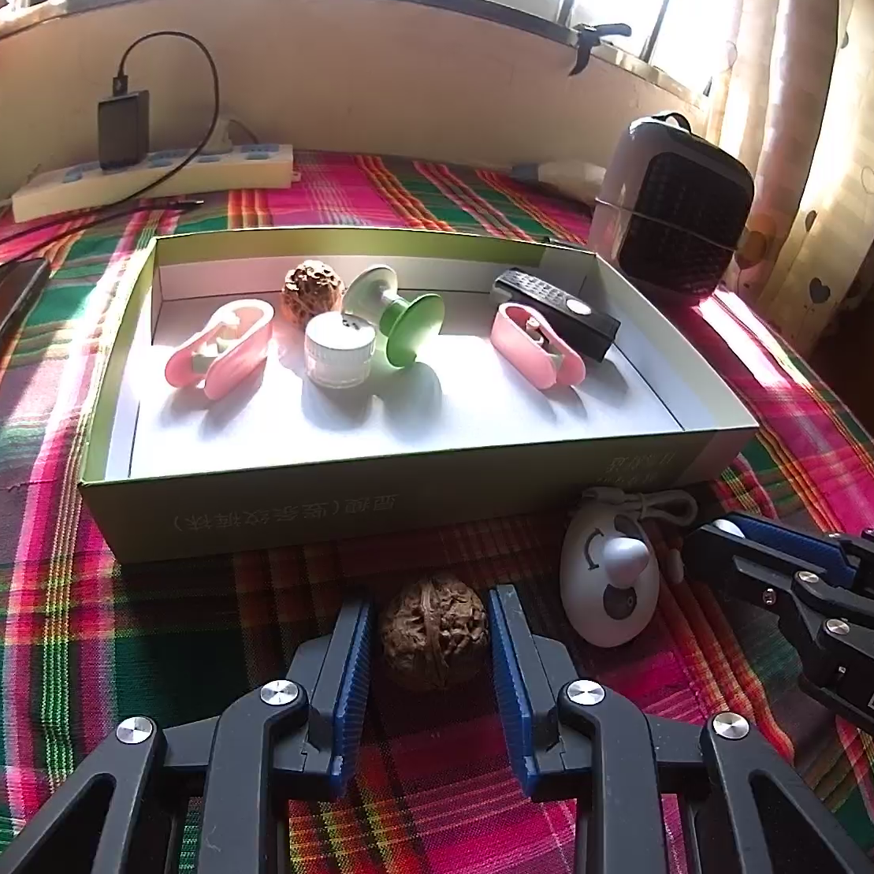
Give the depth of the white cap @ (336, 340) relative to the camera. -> About 17.2 cm
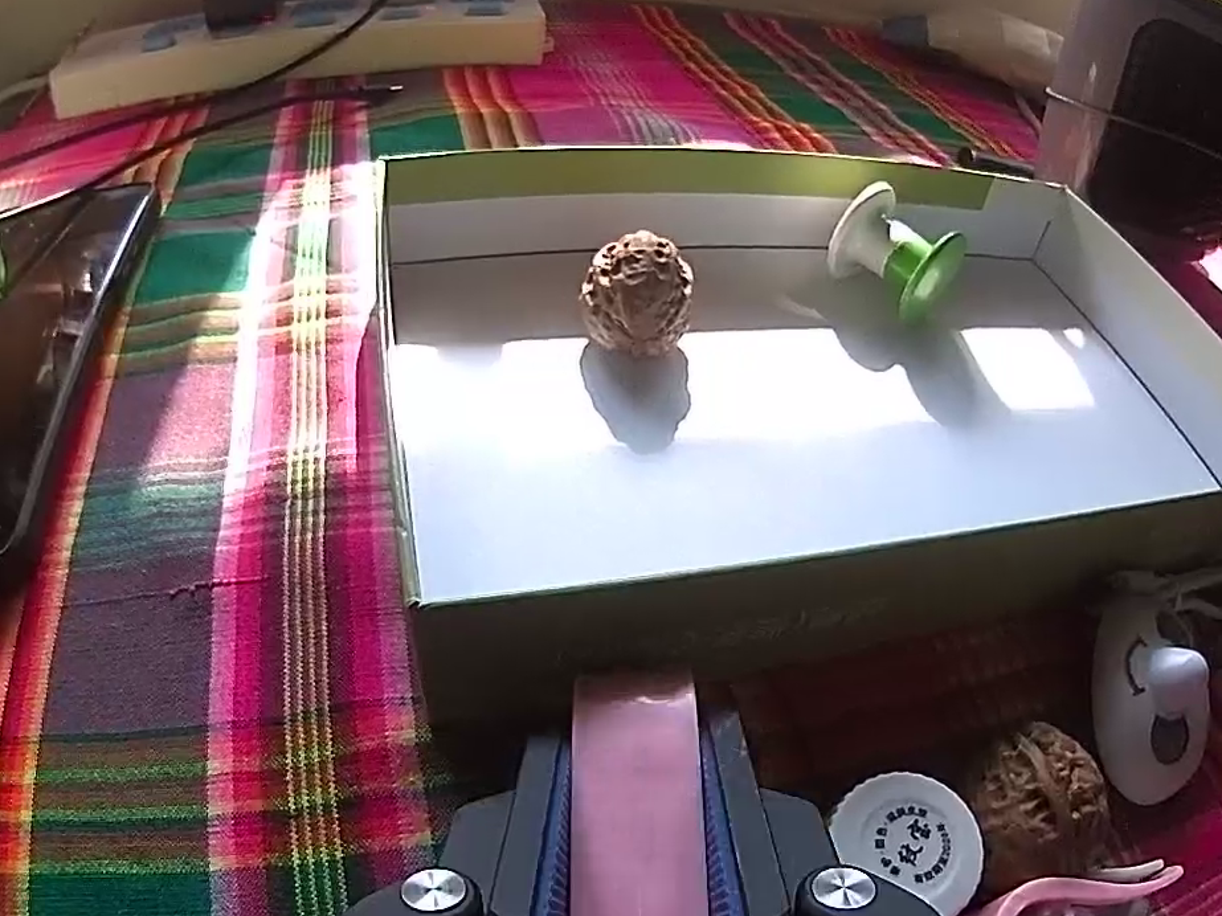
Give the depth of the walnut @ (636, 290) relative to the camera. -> About 18.7 cm
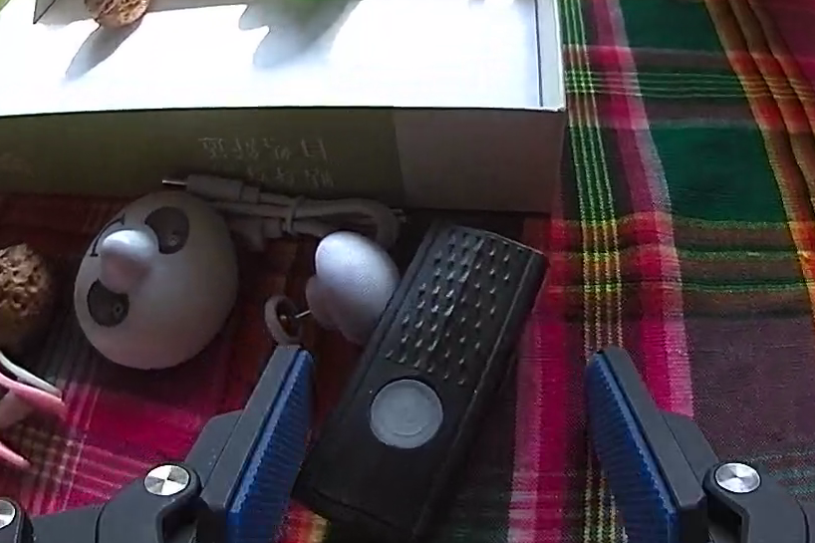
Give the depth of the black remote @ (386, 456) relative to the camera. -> About 10.0 cm
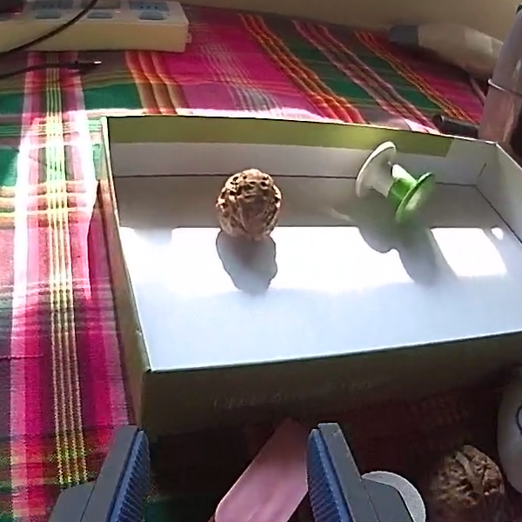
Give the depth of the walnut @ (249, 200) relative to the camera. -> About 22.4 cm
